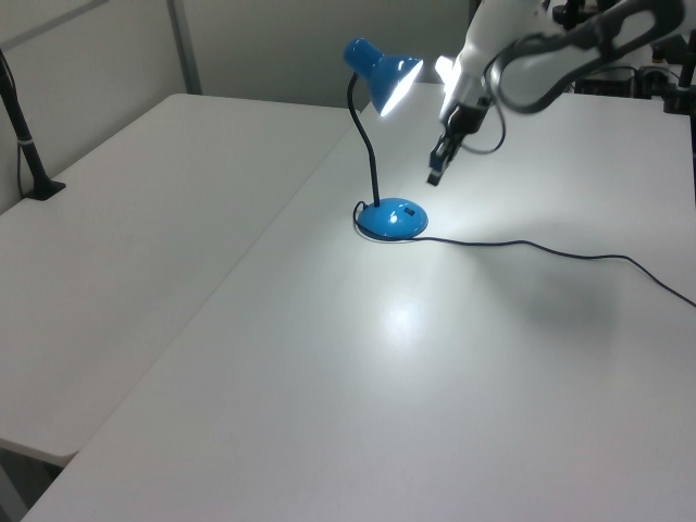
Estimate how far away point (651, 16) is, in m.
0.827
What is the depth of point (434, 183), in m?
1.187
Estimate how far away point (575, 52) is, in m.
0.874
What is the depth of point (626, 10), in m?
0.834
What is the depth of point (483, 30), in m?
0.988
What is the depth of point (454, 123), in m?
1.087
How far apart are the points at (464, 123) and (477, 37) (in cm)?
14.1
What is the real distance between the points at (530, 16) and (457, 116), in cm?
18.7
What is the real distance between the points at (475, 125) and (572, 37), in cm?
24.7
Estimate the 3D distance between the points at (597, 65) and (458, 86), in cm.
23.4
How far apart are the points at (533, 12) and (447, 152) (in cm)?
26.1
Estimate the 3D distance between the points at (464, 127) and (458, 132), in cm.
1.3
